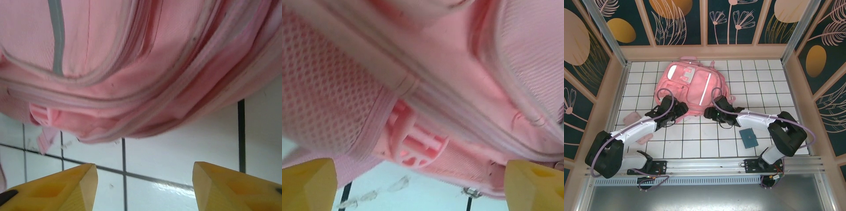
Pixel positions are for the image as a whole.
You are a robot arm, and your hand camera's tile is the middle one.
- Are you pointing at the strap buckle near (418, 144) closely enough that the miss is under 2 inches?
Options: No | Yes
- Yes
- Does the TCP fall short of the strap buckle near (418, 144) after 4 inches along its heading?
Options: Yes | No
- No
